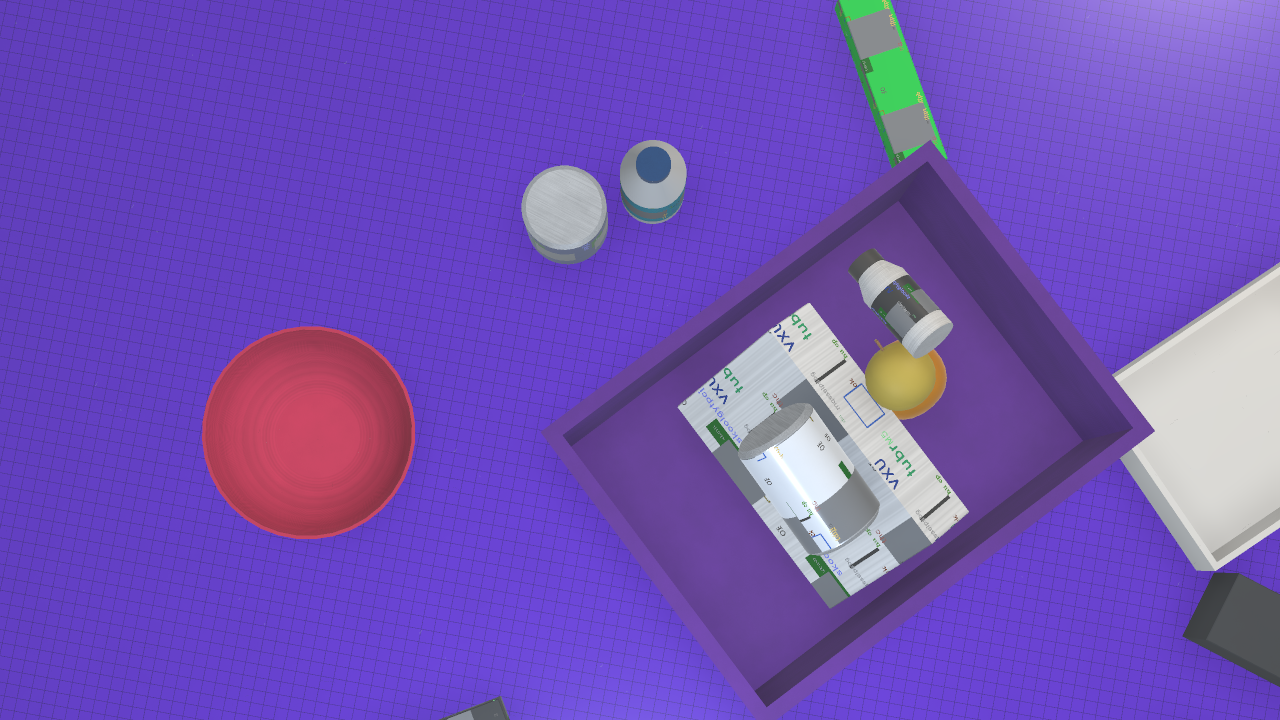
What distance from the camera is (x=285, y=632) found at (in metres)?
2.108

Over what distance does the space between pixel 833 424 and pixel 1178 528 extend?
34.5cm

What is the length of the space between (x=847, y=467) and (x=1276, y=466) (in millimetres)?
445

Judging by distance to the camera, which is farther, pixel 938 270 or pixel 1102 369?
pixel 938 270

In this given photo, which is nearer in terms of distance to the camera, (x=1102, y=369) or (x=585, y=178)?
(x=1102, y=369)

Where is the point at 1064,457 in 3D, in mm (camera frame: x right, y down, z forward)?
(380, 87, 2094)

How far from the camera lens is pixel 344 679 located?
210.5 cm

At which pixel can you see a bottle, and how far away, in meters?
(652, 181), 1.984 meters

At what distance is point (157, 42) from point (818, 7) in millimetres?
609

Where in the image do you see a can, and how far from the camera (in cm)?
[565,214], 202.9 cm

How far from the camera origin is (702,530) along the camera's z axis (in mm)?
2113

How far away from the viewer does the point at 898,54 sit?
6.922ft

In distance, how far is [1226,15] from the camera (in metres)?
2.155

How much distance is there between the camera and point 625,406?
212.2 centimetres

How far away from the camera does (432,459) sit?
2121 millimetres

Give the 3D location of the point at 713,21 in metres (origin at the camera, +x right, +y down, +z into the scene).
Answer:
(0.068, -0.312, 2.155)

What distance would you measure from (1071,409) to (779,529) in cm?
28.0

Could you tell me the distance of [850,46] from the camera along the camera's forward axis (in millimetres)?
2139
